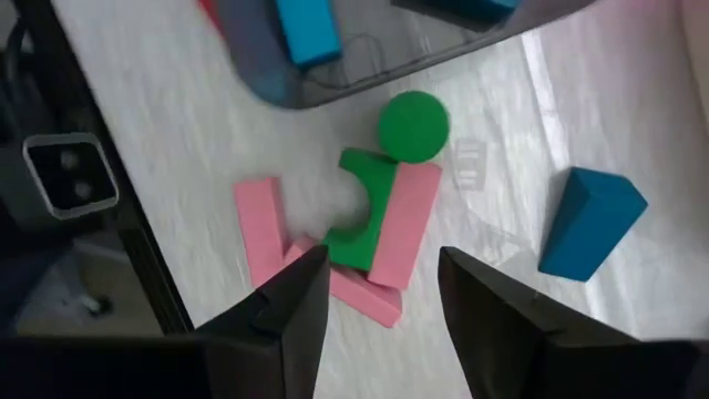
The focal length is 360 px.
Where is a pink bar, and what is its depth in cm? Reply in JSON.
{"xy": [404, 224], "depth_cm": 20.2}
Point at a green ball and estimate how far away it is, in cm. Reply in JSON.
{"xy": [413, 123], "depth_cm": 14.5}
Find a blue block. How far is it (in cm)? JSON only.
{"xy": [589, 218], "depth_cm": 18.9}
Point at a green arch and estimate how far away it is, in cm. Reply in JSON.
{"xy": [383, 197], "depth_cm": 19.4}
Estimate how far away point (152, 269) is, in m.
0.247
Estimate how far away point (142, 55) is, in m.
0.216
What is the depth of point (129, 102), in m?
0.224
